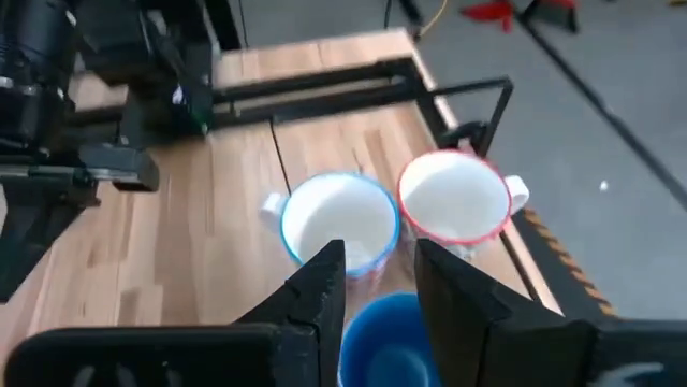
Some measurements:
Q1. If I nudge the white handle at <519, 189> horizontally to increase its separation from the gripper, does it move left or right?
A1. right

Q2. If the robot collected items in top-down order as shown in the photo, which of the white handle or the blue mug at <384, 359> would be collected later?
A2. the blue mug

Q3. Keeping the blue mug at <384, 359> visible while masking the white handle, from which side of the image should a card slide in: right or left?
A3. right

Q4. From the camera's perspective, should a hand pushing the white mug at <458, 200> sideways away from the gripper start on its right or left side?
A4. left

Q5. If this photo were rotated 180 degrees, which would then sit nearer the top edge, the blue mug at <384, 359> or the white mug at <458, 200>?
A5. the blue mug

